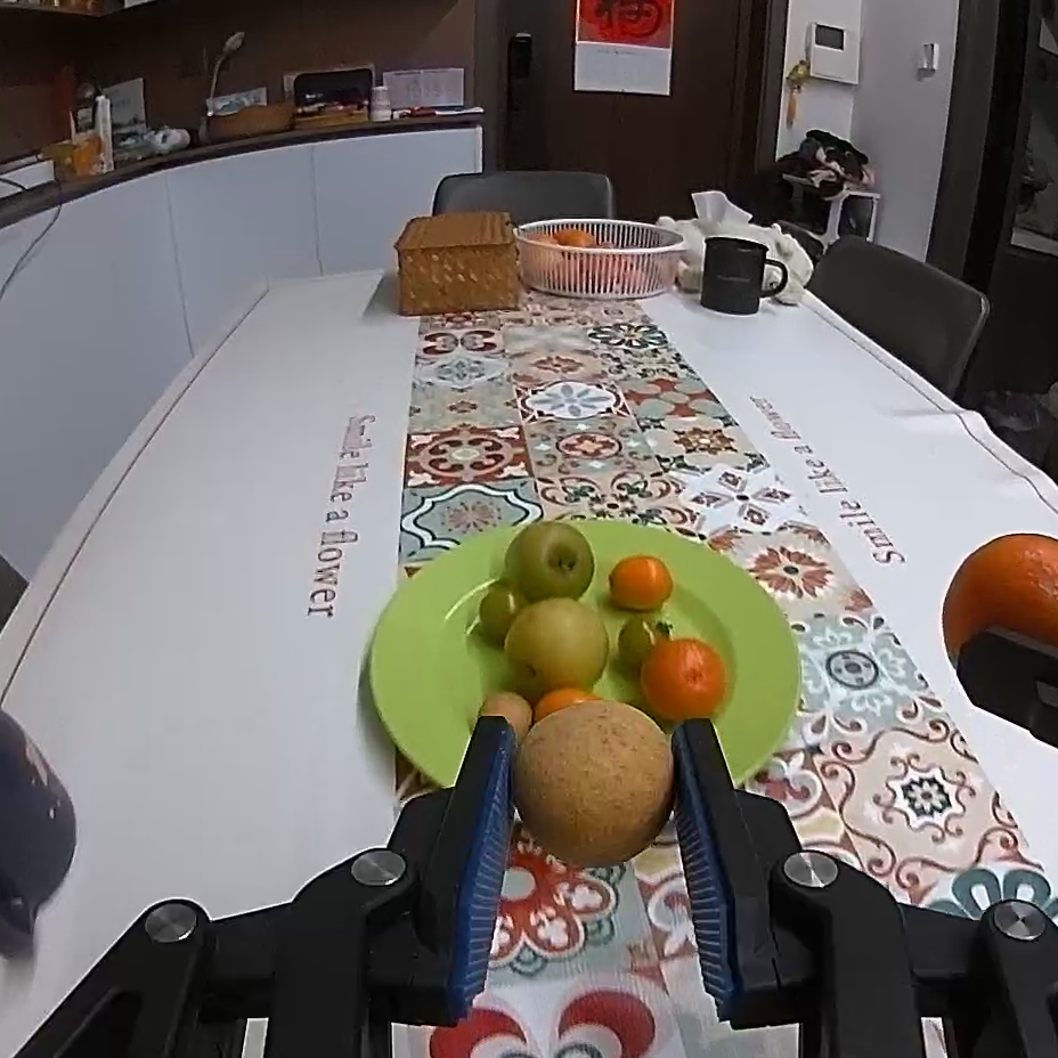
If a person described the small round tan fruit near x=591, y=775 as being to the left of the round orange near x=1034, y=585 here, did they get it right? Answer: yes
If the camera photo were rotated 180 degrees, which side of the round orange near x=1034, y=585 would the small round tan fruit near x=591, y=775 appear on: left or right? Answer: right
